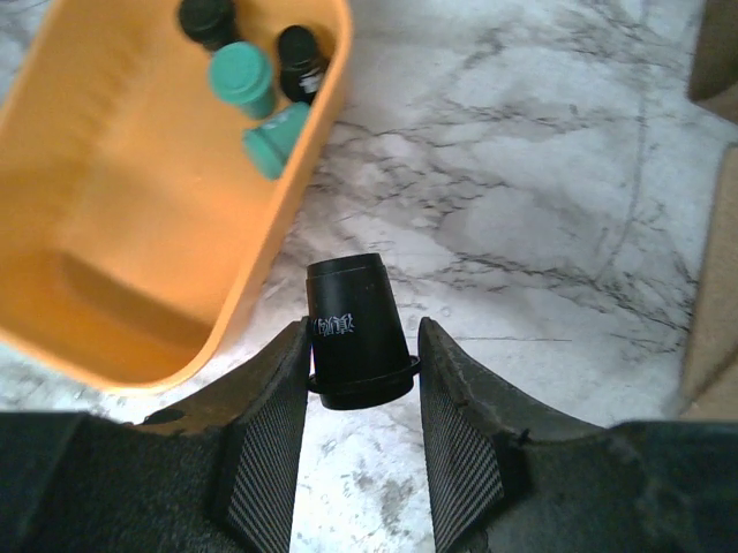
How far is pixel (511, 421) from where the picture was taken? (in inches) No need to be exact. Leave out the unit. 3
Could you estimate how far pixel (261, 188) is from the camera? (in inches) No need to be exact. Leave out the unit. 11
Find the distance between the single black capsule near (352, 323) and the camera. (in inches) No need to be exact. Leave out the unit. 5
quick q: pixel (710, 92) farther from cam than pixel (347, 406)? Yep
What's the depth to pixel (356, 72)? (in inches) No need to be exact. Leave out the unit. 12
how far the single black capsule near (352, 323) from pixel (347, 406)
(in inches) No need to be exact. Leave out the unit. 1
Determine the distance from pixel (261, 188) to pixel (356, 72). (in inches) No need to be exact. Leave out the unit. 4
